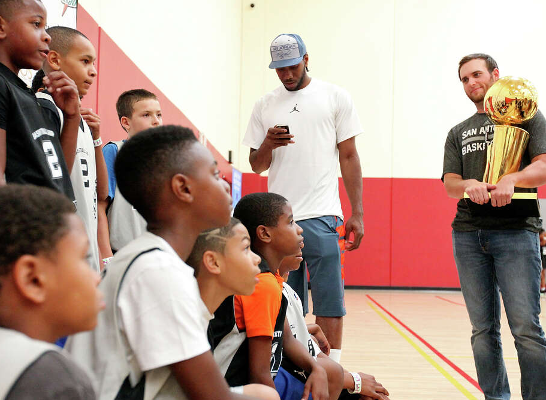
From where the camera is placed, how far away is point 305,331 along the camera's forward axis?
2199 millimetres

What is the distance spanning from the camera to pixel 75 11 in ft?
10.9

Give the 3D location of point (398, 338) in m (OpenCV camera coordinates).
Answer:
(1.13, 1.24, 5.66)

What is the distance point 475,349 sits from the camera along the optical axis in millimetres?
2967

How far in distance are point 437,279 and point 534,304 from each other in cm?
897

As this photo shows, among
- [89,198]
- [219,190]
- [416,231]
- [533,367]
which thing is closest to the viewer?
[219,190]

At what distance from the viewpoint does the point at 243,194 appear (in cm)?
1175

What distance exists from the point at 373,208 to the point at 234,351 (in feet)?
33.0

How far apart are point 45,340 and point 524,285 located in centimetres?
234

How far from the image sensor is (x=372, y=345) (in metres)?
5.20

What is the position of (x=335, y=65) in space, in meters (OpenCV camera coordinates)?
(1.15, -2.46, 11.61)

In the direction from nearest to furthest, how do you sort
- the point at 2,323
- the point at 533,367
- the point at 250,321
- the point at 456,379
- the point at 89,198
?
1. the point at 2,323
2. the point at 250,321
3. the point at 89,198
4. the point at 533,367
5. the point at 456,379

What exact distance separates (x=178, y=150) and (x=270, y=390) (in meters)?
0.58

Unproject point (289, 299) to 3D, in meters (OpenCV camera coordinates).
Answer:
(0.06, 0.35, 2.22)

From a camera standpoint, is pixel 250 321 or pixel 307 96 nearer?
pixel 250 321

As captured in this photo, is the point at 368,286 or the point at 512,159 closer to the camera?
the point at 512,159

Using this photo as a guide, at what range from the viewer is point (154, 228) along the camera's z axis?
1.38 meters

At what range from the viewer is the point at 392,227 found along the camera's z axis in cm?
1156

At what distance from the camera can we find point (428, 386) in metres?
3.76

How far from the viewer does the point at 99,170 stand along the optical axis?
8.26 feet

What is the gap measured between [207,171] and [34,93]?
77 cm

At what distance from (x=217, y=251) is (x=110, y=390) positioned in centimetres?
51

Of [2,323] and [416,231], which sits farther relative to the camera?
[416,231]
